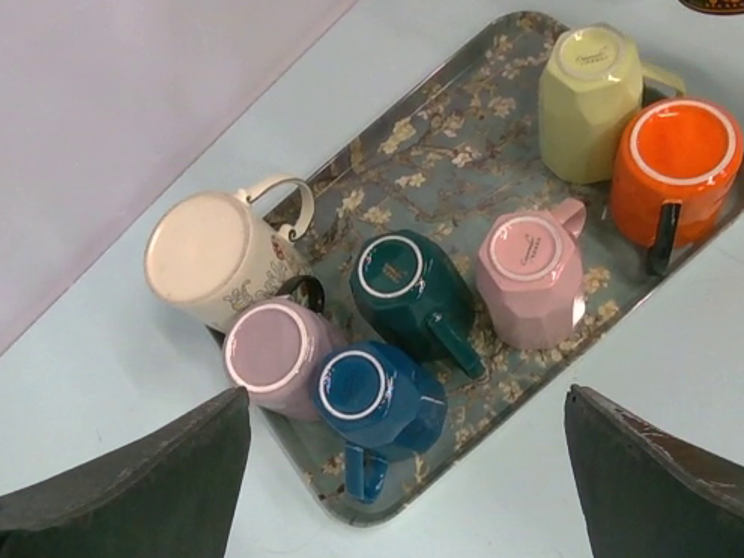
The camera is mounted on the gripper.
To pass between the cream printed ceramic mug at (217, 257) and the blue mug at (373, 396) without going around either, which side of the cream printed ceramic mug at (217, 257) should the fingers skim past, left or right?
right
Which edge should a side-to-side scan start from, right or left, if the pink mug at (531, 260) is meant to come ahead of the cream printed ceramic mug at (217, 257)?
right
If I poke the pink mug at (531, 260) on its right side, will it slide toward the centre of the photo?
yes
